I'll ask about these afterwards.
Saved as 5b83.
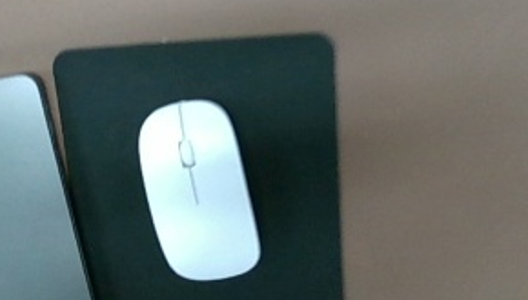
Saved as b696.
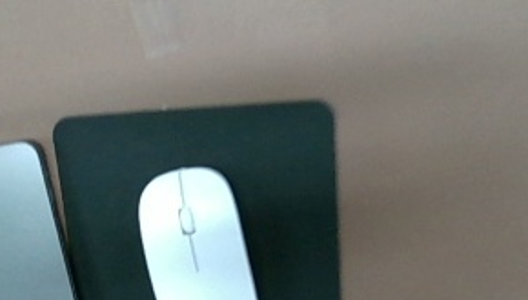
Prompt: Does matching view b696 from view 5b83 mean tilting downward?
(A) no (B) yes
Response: (A)

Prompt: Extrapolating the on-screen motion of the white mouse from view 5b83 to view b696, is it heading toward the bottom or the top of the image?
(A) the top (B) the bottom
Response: (B)

